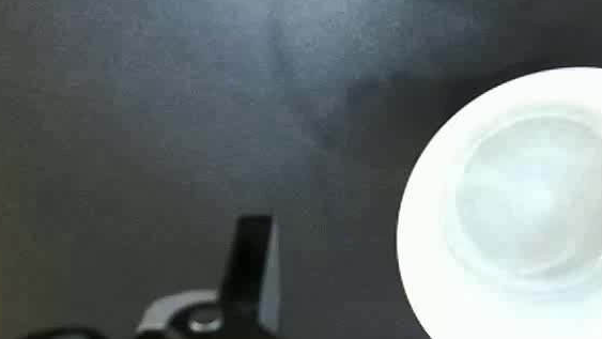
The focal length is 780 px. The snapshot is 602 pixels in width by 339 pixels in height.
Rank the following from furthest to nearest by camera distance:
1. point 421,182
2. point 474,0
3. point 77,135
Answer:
1. point 77,135
2. point 474,0
3. point 421,182

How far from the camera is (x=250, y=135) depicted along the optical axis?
17.62 inches

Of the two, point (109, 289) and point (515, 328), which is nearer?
point (515, 328)

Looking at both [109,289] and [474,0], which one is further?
[109,289]

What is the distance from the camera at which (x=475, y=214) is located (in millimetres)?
431

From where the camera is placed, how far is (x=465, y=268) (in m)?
0.427

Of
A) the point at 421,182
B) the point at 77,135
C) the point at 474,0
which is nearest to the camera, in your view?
the point at 421,182

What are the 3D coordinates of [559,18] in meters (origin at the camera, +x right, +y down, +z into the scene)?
(0.138, -0.081, 0.412)

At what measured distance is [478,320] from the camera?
39.8 cm

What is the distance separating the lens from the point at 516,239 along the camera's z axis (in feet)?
1.413

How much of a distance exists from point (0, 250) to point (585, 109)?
34.7 centimetres

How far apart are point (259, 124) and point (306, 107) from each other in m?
0.029

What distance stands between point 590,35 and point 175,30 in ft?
0.738

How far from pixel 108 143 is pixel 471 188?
0.208 meters

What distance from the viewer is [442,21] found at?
0.420m

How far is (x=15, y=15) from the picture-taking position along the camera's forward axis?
0.446 m

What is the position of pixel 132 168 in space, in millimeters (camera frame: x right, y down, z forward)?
(-97, -1, 461)

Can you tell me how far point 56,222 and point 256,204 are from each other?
12.0 cm

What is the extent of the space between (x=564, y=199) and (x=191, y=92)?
0.706 feet

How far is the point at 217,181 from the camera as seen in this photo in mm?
457

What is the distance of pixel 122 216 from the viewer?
46.9cm

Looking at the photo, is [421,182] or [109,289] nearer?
[421,182]

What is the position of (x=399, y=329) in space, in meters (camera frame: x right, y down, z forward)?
(0.059, 0.096, 0.466)
